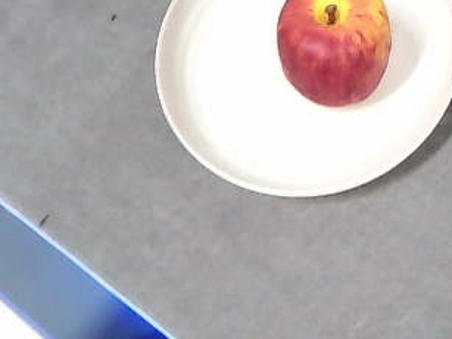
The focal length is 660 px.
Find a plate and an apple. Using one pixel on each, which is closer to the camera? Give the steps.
Plate: pixel (233, 106), depth ≈ 45.6 cm
Apple: pixel (334, 33), depth ≈ 38.4 cm
Comparison: 38.4 < 45.6
Closer to the camera: apple
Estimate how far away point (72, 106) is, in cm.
47.4
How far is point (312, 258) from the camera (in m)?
0.425
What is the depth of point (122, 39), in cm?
48.3
